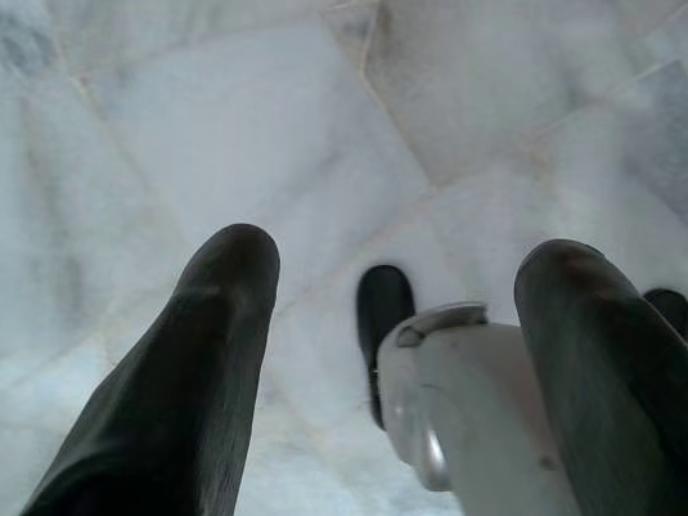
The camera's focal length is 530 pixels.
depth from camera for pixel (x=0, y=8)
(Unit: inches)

approx. 25.4 inches

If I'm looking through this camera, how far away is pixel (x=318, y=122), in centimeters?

approx. 63.7 centimeters

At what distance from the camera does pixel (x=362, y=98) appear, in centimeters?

approx. 63.5 centimeters

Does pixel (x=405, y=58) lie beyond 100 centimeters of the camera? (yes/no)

no

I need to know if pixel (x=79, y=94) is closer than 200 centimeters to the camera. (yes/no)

yes

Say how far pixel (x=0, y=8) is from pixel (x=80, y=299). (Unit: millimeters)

approx. 370 millimeters

